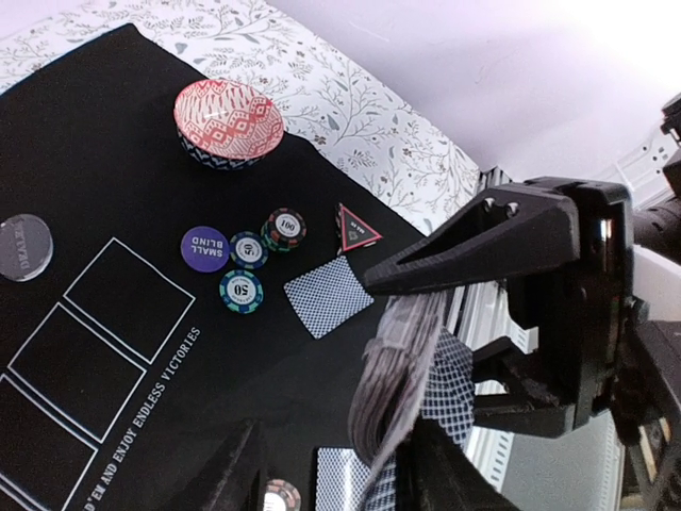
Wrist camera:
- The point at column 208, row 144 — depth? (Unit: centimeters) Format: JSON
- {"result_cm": 36.6}
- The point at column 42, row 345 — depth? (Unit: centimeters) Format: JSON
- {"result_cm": 21.2}
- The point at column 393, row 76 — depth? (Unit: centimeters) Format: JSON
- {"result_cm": 68.4}
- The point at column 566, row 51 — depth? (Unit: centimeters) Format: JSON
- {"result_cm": 50.7}
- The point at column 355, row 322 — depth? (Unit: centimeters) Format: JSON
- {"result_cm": 36.8}
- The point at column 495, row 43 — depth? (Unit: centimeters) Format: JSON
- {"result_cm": 55.6}
